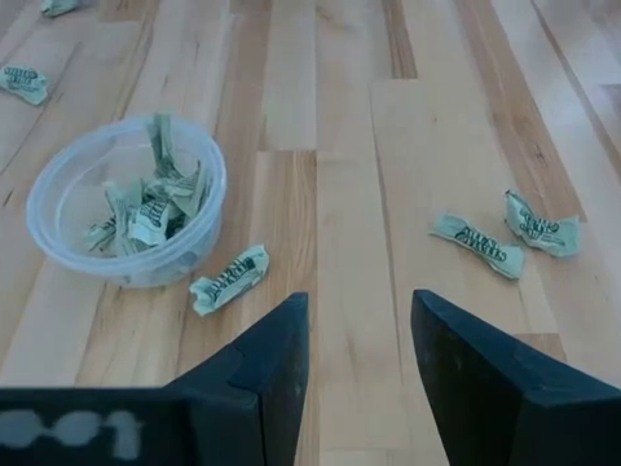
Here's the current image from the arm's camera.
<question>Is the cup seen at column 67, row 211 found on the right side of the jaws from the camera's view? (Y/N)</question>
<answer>N</answer>
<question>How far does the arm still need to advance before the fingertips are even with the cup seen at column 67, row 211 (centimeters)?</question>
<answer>Along the gripper's pointing direction, the cup seen at column 67, row 211 lies ahead of the fingertips by 13.6 cm.</answer>
